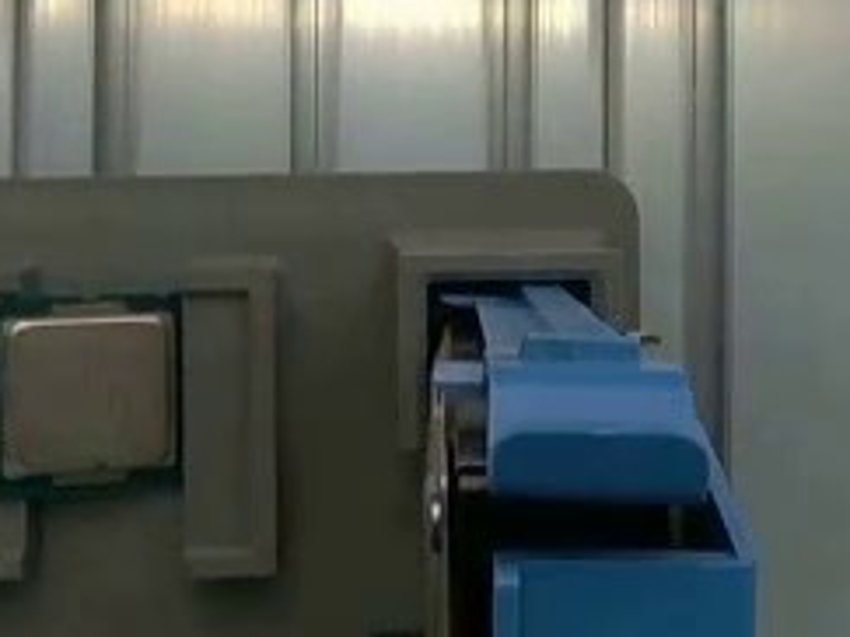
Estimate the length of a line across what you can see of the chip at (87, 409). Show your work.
Real size ≈ 3.4 cm
Edge pixels: (87, 306), (87, 484)
Apparent size = 484 - 306 = 178 px
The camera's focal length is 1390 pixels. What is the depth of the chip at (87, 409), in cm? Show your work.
Depth = focal length × real size / apparent size = 1390 × 3.4 / 178 = 26.6 cm
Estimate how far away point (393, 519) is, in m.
0.269
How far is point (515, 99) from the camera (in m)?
0.284
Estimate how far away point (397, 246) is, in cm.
26.1
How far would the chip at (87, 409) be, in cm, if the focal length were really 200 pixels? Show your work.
Depth = focal length × real size / apparent size = 200 × 3.4 / 178 = 3.8 cm
